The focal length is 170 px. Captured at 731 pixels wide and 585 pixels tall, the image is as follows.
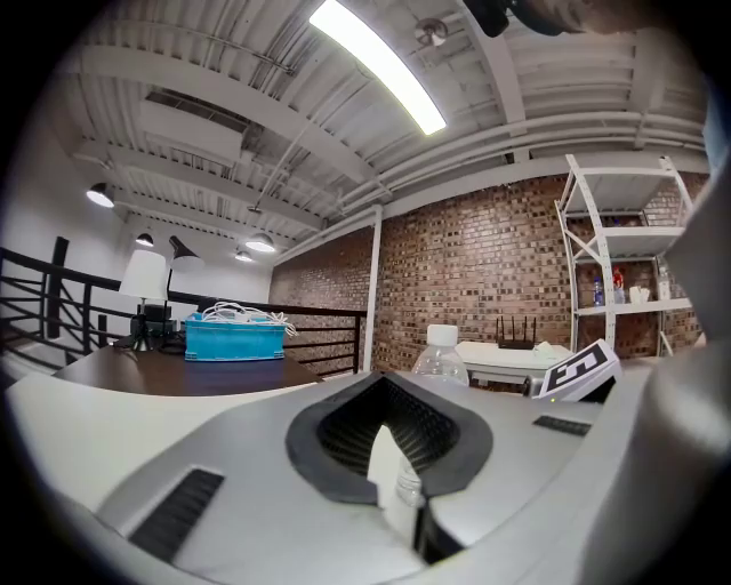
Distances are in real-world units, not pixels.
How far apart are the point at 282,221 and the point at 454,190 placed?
3.529 metres

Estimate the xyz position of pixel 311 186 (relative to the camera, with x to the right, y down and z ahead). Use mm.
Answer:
(-913, -1506, 2219)

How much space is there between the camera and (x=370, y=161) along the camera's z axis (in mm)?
1933

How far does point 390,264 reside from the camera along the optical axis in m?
2.199

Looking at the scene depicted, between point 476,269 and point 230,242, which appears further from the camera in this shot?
point 230,242

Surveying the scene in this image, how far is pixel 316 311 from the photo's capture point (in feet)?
5.530

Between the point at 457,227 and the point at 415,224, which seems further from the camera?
the point at 415,224

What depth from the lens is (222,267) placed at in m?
3.735

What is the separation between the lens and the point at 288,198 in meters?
2.711

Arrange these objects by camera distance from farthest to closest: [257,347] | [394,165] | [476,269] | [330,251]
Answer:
[330,251], [394,165], [476,269], [257,347]

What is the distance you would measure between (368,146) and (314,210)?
182.2 centimetres

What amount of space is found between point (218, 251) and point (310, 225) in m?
2.902

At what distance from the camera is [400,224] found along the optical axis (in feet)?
7.171

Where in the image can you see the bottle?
(440,355)

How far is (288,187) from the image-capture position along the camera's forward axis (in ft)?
7.390

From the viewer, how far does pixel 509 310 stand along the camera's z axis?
126.5cm

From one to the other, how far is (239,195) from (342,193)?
176.5cm

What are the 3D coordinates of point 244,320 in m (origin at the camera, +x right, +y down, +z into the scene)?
(-0.520, 0.125, 0.596)
